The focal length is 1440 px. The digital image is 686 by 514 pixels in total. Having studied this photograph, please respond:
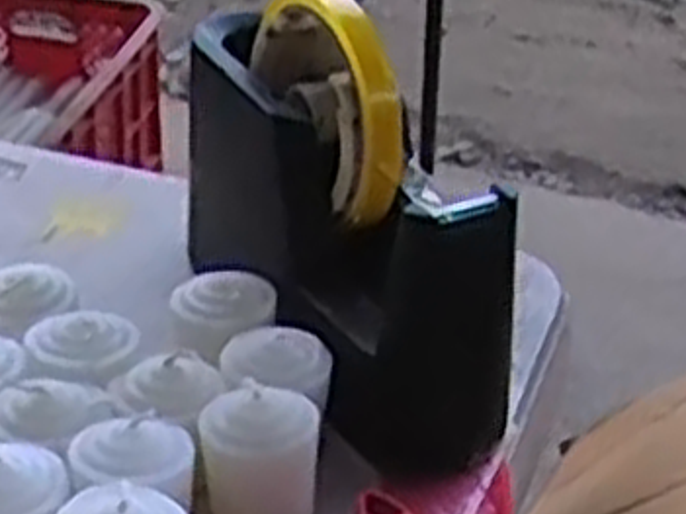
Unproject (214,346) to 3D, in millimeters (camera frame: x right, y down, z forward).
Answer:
(-45, 32, 524)

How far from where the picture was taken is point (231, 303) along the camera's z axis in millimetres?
522

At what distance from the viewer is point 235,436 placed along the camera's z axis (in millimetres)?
467

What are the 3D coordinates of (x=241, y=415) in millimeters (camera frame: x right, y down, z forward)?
(-32, 51, 467)

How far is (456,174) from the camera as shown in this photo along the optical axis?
244.7cm

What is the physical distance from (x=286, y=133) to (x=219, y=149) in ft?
0.168

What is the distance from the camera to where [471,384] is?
0.507 m

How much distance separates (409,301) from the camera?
49.0 cm

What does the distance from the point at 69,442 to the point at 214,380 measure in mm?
56

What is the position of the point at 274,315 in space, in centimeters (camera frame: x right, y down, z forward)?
(-2.5, 2.2, 54.0)

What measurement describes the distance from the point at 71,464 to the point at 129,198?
22.1 cm

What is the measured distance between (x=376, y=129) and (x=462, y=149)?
197.7cm

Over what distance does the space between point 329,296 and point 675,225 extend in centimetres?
187.8

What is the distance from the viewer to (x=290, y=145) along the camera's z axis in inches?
20.84

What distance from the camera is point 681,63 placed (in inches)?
113.77

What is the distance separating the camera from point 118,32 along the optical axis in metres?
2.142

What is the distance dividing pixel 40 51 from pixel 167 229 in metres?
1.608

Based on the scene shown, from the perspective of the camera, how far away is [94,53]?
2.166m
